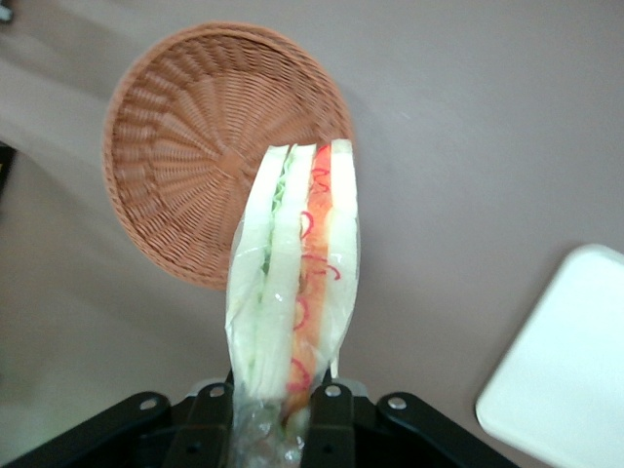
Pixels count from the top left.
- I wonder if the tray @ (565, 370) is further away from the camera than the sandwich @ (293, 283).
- yes
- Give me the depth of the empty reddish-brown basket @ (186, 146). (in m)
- 0.466 metres
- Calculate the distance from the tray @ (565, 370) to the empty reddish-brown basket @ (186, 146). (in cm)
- 54.5 centimetres
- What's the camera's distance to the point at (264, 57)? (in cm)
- 41.2 centimetres
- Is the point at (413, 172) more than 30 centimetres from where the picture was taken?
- yes
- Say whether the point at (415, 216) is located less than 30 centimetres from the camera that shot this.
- no
